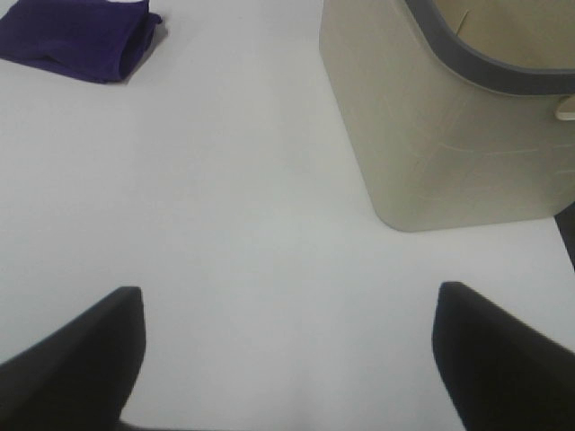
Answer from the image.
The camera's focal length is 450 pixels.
<question>Where in the image do you see a beige bin, and how far from the camera (in cm)?</question>
<answer><449, 135>, 30.4 cm</answer>
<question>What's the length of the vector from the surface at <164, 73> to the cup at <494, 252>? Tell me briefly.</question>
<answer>I can't spot any cup.</answer>
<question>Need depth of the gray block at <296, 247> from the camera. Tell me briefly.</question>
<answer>No gray block in view, so I can't say.</answer>
<question>How far off is the folded towel at <76, 38> from whoever took this picture? Tell me briefly.</question>
<answer>The depth is 52.8 cm.</answer>
<question>what is distance between the surface at <480, 84> and the surface at <37, 101>
Tell me briefly.</question>
<answer>Looks like 43.8 cm.</answer>
